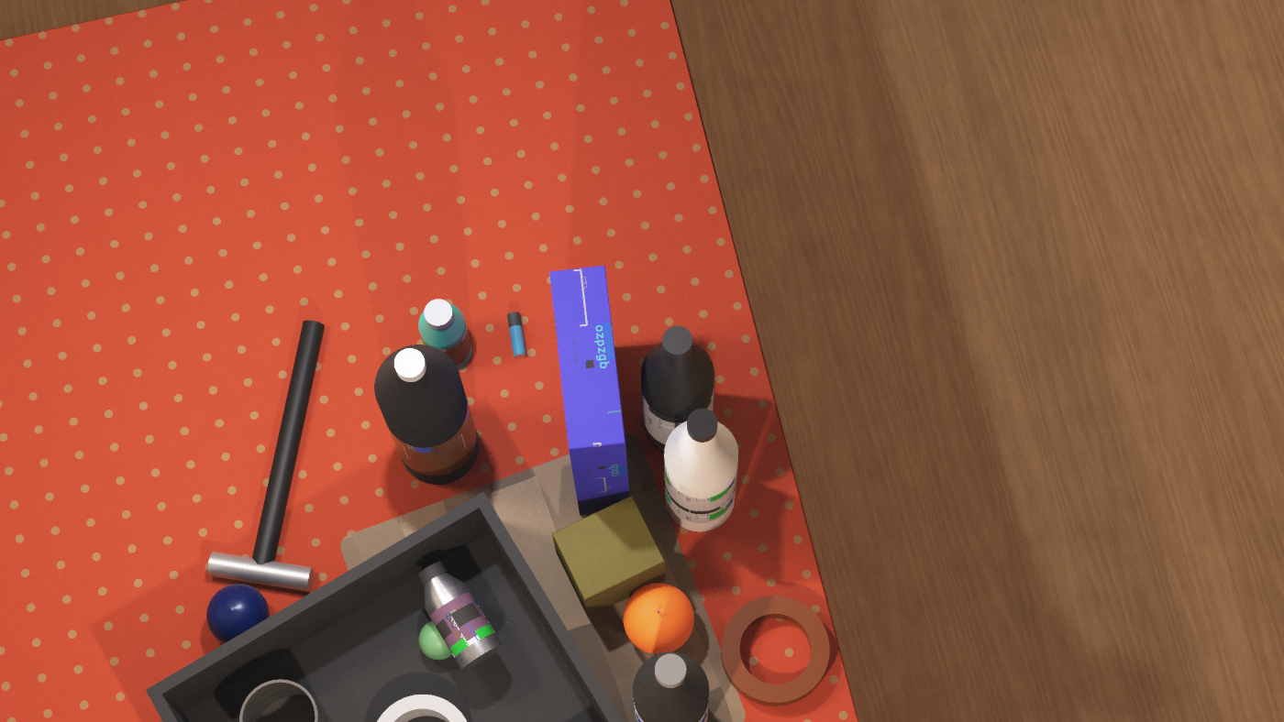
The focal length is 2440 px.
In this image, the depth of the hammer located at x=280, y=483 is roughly 266 cm.
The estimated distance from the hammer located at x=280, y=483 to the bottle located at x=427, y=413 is 29 cm.
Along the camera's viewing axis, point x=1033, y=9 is 377 cm out.
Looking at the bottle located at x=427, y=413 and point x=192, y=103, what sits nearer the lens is the bottle located at x=427, y=413.
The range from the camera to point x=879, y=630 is 349 cm.
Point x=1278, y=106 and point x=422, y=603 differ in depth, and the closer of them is point x=422, y=603.
